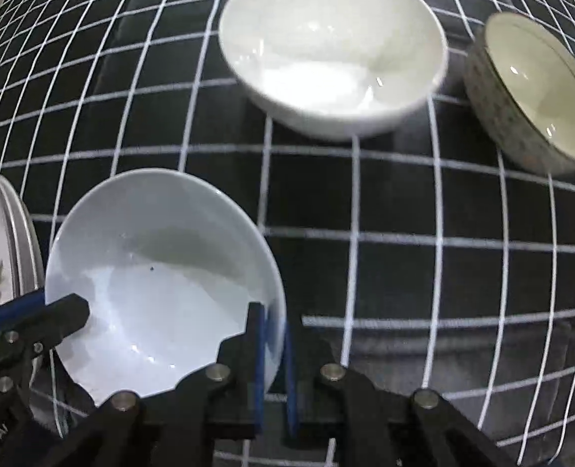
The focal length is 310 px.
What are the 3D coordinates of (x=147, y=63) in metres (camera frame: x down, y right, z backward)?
(-0.119, -0.096, -0.174)

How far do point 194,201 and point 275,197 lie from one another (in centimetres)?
4.8

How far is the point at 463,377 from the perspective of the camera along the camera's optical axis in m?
0.141

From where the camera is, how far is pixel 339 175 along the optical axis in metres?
0.158

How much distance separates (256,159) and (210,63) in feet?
0.251

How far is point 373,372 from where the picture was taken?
145mm

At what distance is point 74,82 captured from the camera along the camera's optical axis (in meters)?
0.175

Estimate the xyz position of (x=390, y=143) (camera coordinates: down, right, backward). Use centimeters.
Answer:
(-4.9, 5.7, -15.9)

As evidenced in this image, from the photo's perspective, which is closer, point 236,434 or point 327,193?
point 236,434

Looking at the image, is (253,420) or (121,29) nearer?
(253,420)

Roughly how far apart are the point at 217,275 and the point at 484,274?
144 mm

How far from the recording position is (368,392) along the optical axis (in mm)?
68

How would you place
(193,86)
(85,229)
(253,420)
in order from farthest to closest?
(193,86)
(85,229)
(253,420)

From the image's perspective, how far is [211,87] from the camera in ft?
0.549

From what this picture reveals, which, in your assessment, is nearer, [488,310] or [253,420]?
[253,420]

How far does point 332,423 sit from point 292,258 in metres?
0.097

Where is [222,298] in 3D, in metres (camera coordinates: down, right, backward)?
(0.030, -0.029, -0.137)

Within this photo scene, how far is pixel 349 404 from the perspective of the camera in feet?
0.210

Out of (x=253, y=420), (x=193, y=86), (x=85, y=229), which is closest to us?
(x=253, y=420)

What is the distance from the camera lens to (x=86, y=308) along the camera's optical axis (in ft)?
0.419

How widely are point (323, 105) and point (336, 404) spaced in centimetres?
14.4

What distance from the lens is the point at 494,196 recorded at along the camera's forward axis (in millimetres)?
152

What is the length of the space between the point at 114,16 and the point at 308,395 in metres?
0.298
